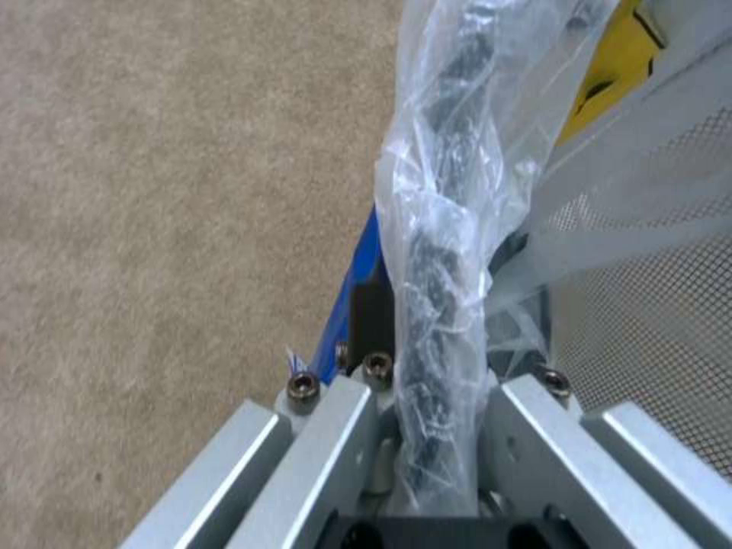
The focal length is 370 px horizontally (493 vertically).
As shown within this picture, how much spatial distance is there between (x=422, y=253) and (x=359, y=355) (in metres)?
0.032

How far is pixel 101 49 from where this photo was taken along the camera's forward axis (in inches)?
19.49

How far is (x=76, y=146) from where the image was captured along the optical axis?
452 millimetres

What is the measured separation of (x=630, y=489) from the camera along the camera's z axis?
62mm

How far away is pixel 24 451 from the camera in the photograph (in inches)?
14.05

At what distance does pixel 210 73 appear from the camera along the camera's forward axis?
50.2 centimetres

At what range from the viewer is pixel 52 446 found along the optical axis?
36.1cm

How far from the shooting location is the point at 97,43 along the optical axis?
498 millimetres

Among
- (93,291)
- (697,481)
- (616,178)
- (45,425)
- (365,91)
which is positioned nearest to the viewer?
(697,481)

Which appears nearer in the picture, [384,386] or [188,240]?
[384,386]

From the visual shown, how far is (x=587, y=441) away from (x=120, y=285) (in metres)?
0.465

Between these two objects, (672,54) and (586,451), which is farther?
(672,54)

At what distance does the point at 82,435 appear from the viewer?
0.366 metres

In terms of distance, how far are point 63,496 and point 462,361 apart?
42.9 centimetres

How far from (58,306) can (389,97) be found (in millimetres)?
439

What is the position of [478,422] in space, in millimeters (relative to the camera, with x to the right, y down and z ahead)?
(28, 27, 92)

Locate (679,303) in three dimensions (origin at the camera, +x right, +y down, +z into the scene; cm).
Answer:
(17.1, 1.0, 20.1)

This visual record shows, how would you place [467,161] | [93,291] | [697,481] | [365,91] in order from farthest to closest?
[365,91], [93,291], [467,161], [697,481]

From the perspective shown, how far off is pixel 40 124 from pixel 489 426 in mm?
590

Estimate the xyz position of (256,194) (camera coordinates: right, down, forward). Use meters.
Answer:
(-0.135, -0.078, 0.460)

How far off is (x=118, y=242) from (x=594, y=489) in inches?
19.26

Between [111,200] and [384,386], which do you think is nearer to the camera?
[384,386]

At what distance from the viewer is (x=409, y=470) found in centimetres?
9.1
